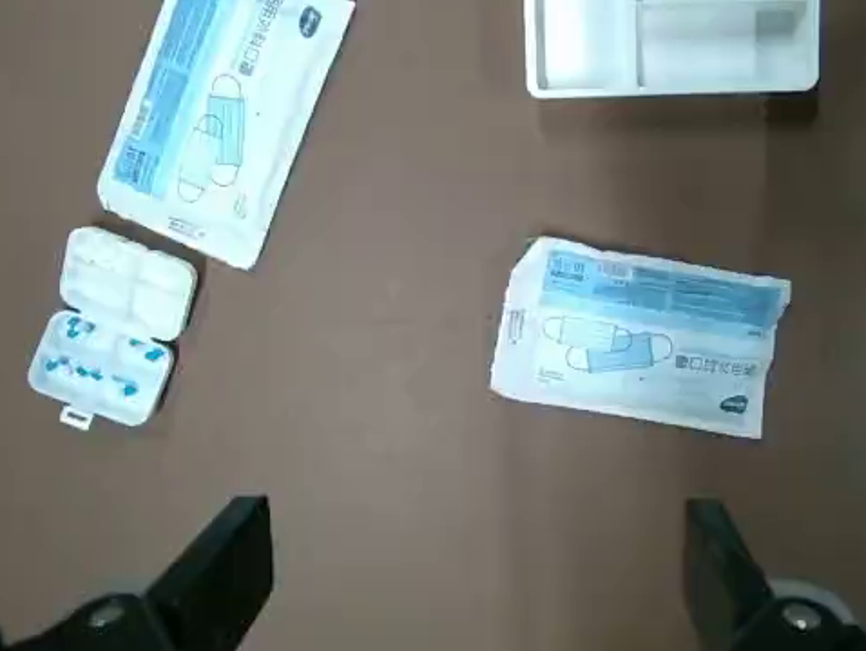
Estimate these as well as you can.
What is the maximum extent of the pill box at (104,361)?
Estimated 17.4 cm.
Edge to edge, how wide is the pill box at (104,361)?
Around 11.0 cm across.
